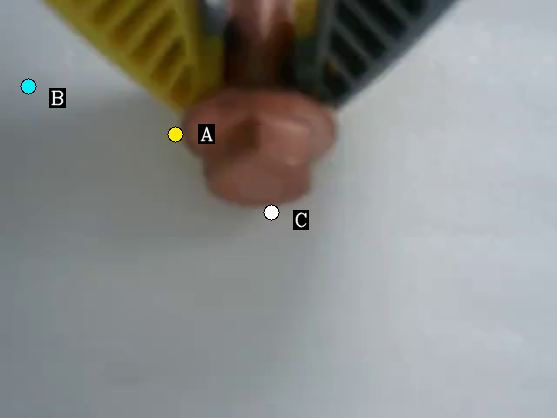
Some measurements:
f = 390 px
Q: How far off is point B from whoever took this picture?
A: Roughly 12.1 cm
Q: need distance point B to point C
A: Roughly 8.4 cm
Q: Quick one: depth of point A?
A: Roughly 12.3 cm
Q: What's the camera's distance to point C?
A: Roughly 12.8 cm
